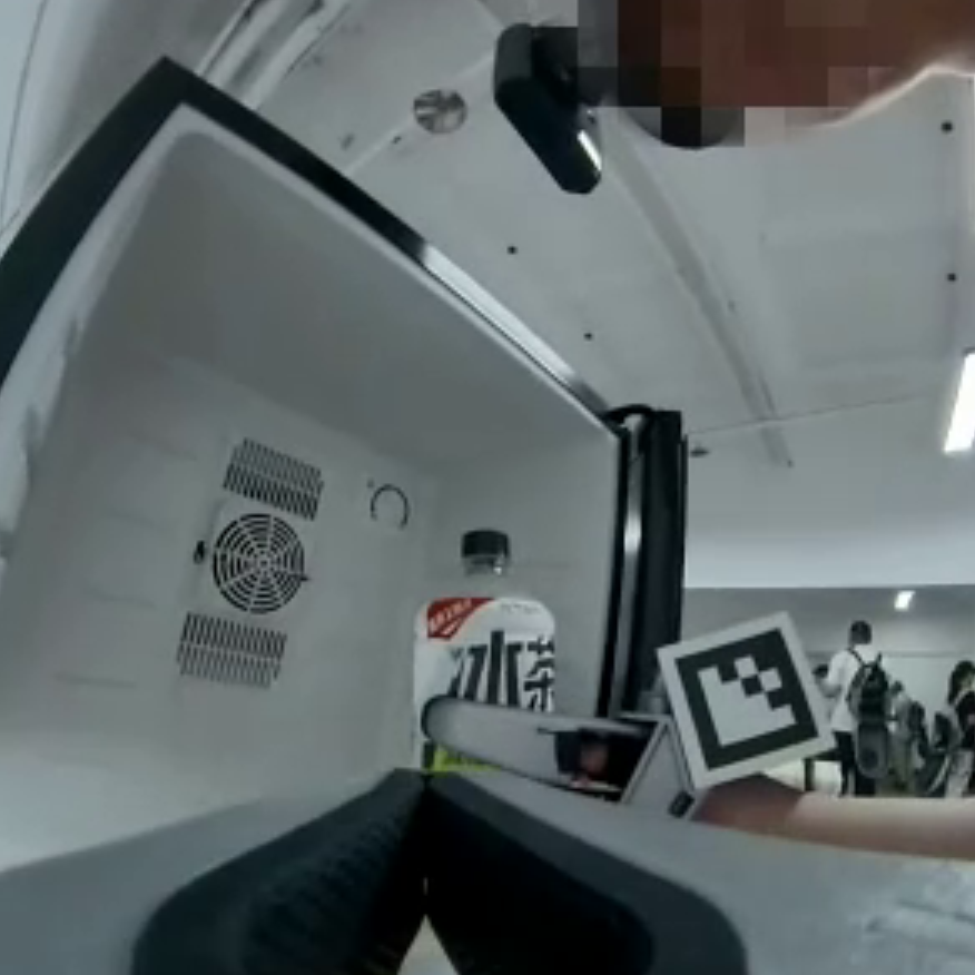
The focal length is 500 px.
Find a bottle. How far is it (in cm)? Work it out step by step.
Position in the image: (482, 646)
Edge pixels: (415, 649), (552, 649)
Size in the image = 552 - 415 = 137 px
Actual size: about 7.3 cm
Depth = focal length * actual size / size in the image = 500 * 7.3 / 137 = 26.6 cm
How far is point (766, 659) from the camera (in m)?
0.193
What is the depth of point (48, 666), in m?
0.296
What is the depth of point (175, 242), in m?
0.248
